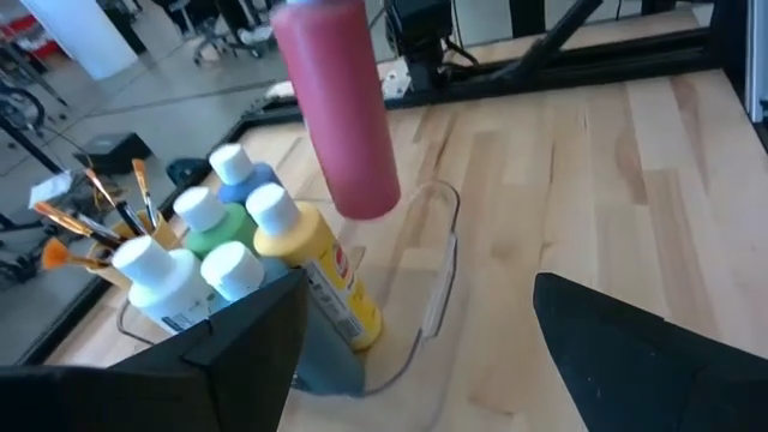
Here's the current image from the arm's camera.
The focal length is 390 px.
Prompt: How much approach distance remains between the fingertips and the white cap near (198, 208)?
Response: 16 centimetres forward.

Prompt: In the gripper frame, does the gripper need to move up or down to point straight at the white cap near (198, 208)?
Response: Down.

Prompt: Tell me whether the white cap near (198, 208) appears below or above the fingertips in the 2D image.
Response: Above.

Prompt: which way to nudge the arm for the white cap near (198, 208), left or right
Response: Left.

